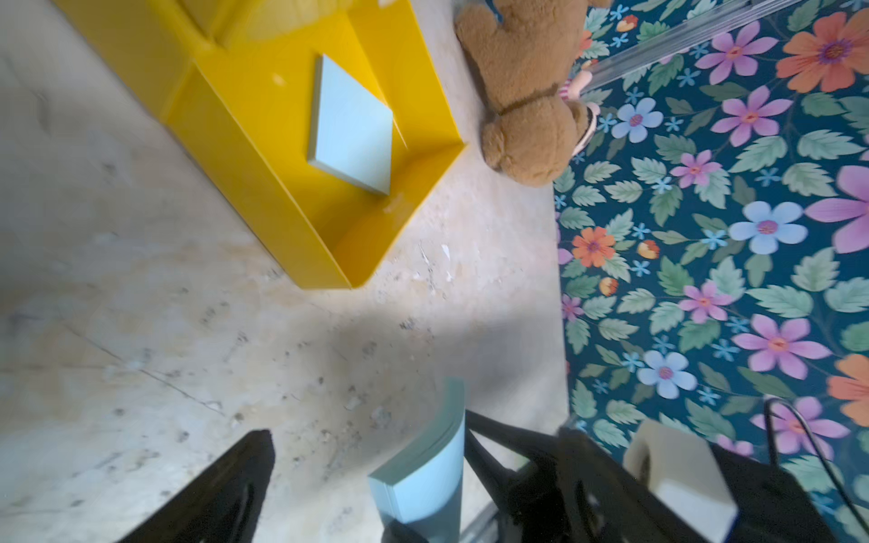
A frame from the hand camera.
Q: Someone told to hand over the left one of the light blue sticky note at (351, 119) and the brown teddy bear at (523, 51), as seen in this photo, gives the light blue sticky note at (351, 119). Was that wrong?
A: no
Q: Which way would a fan aimed from the light blue sticky note at (351, 119) at the brown teddy bear at (523, 51) push the air, left or right as seen by the camera?
A: right
